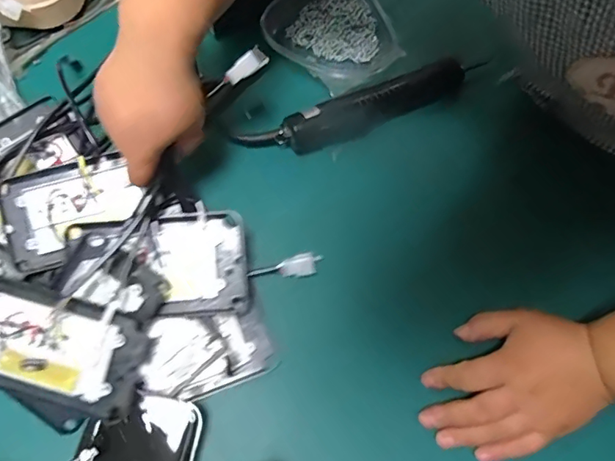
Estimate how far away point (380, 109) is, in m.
0.499
